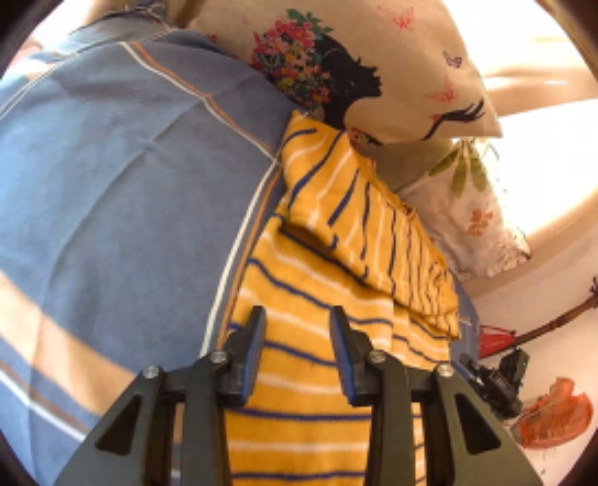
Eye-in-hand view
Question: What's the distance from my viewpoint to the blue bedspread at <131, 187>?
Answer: 106 mm.

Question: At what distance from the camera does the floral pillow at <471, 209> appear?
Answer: 358 mm.

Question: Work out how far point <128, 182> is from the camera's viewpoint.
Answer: 105 mm.

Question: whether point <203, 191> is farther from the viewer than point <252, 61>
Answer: Nope.

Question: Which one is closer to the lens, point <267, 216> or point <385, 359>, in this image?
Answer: Point <385, 359>.

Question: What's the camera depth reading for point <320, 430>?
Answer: 109 mm.

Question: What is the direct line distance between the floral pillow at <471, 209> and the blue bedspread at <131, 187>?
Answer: 513 mm.

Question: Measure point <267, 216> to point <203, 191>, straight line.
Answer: 53 mm.

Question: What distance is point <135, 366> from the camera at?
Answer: 78 mm.

